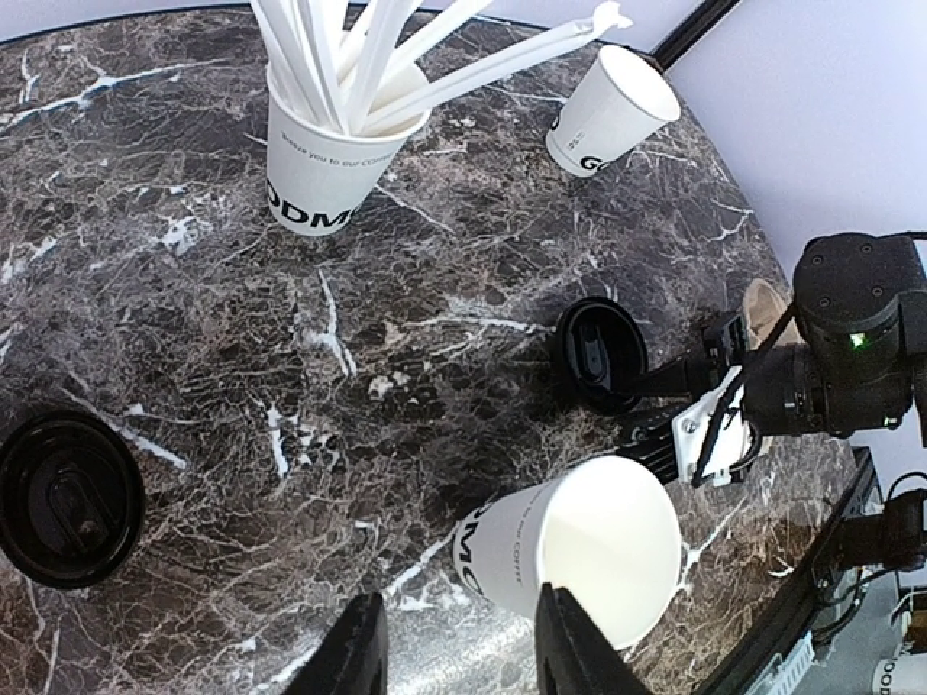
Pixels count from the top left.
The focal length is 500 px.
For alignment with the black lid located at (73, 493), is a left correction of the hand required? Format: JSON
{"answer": true}
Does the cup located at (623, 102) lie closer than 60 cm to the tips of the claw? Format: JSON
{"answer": true}
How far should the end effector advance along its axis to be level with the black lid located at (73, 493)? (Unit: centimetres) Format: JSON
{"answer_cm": 8.8}
